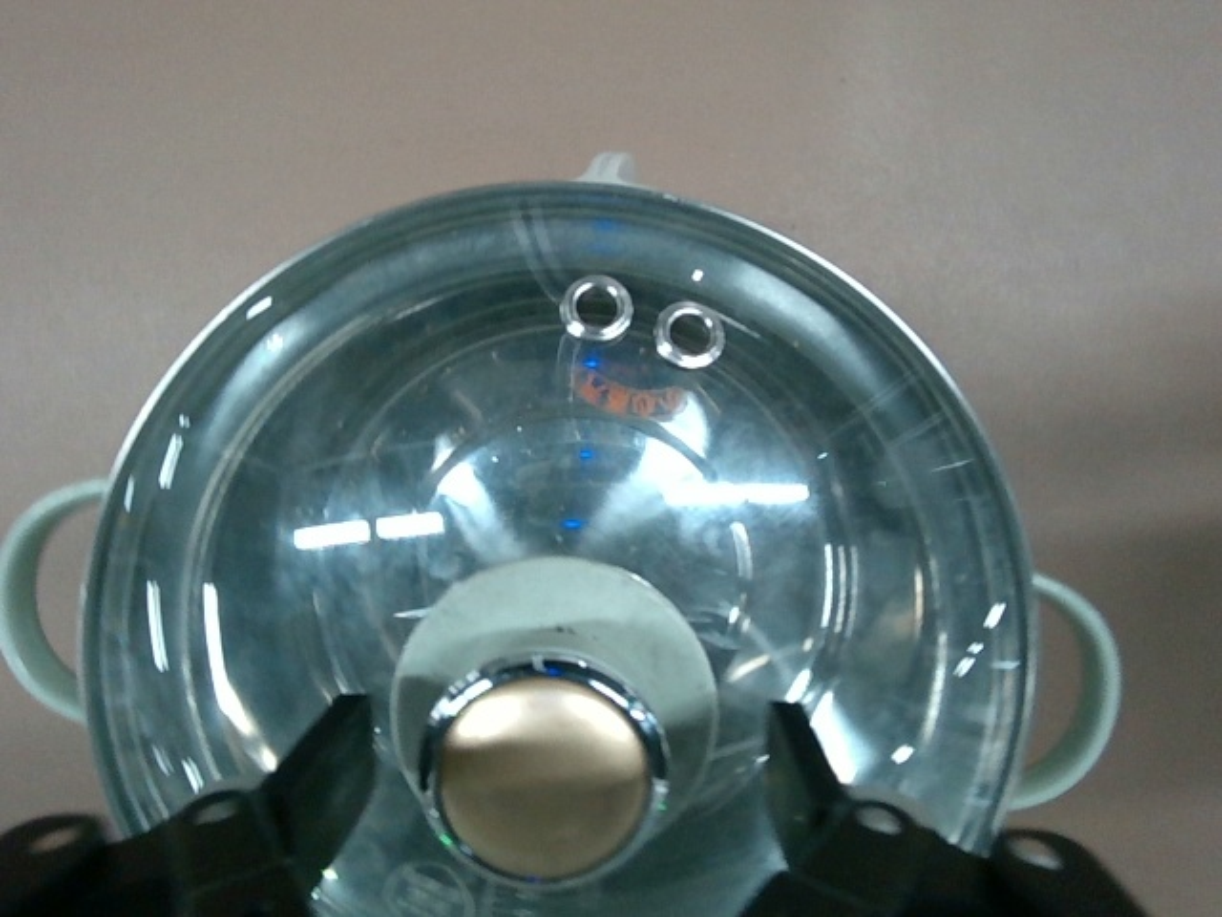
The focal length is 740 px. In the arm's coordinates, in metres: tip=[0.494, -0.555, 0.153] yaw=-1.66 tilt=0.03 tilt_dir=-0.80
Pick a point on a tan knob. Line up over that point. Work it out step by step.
Tan knob: pixel (545, 784)
Spot straight below the gripper: (570, 746)
Error right in the image: about -0.002 m
Error up in the image: about 0.011 m, ignoring height (the point only appears below the landing spot because of the viewpoint)
Image right, in the arm's axes = (cos(yaw), sin(yaw)) = (cos(-1.66), sin(-1.66)) = (-0.089, -0.996)
Image up, in the arm's axes = (-sin(yaw), cos(yaw)) = (0.996, -0.089)
Move = error right * image right + error up * image up = -0.002 * (-0.089, -0.996) + 0.011 * (0.996, -0.089) = (0.011, 0.001) m
Goal = tip + move = (0.494, -0.555) + (0.011, 0.001) = (0.505, -0.554) m
Distance to move = sqrt(0.011^2 + 0.001^2) = 0.011 m
Already lined up (within 0.02 m)? 0.011 < 0.02, so yes
